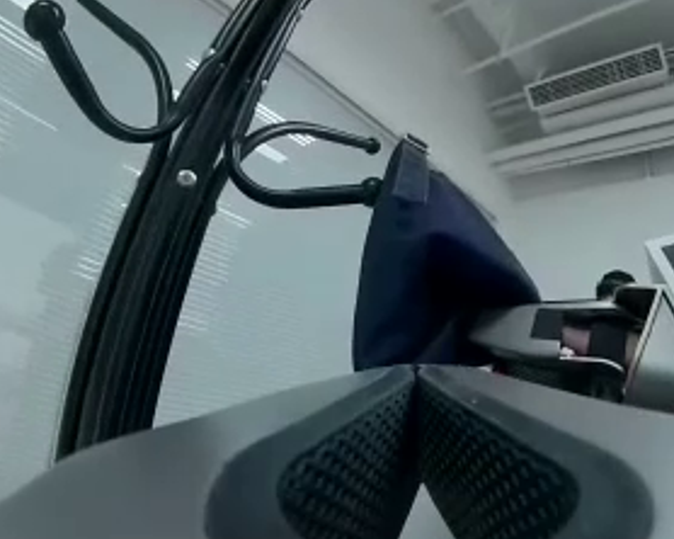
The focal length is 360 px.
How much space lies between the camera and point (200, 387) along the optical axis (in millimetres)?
1371

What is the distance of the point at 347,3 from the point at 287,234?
1305 millimetres

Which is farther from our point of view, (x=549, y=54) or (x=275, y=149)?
(x=549, y=54)

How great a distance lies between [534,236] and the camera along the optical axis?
245.8 cm

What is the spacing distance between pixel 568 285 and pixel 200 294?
220.1 cm

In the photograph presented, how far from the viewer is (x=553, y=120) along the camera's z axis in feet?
6.57

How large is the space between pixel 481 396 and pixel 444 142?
2.32 metres

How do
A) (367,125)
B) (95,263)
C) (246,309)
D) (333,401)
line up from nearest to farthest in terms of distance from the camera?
(333,401) → (95,263) → (246,309) → (367,125)

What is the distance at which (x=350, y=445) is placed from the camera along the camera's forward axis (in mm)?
86

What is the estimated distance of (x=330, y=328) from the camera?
5.605 feet

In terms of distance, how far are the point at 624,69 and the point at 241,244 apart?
2.25 m

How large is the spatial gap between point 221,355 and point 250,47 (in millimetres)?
1336

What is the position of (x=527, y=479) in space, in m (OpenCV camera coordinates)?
(0.036, 0.045, 0.067)

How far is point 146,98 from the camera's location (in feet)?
3.87

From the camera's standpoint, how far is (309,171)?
162.1 cm

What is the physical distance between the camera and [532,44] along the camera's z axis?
1.84 meters

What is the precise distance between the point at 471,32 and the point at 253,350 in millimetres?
2461

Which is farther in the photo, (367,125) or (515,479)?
(367,125)

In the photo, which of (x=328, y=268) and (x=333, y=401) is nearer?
(x=333, y=401)

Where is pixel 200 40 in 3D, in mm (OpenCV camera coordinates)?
(-583, -866, 1265)

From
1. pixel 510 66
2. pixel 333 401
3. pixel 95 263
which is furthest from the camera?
pixel 510 66

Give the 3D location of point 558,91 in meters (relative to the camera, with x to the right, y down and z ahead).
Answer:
(1.383, -1.099, 1.832)

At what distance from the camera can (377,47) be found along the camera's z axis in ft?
5.91
